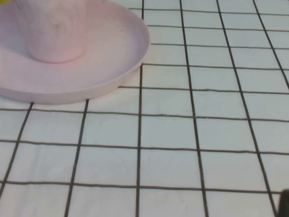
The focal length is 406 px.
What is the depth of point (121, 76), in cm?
40.3
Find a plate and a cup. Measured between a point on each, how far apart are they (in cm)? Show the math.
Plate: pixel (116, 50), depth ≈ 45.5 cm
Cup: pixel (53, 6), depth ≈ 37.4 cm
Difference in the image plane ≈ 6.0 cm
Depth difference = 45.5 − 37.4 = 8.1 cm
Total distance = √(difference in the image plane² + depth difference²) = √(6.0² + 8.1²) = 10.1 cm
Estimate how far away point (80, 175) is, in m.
0.339
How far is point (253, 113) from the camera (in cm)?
40.5
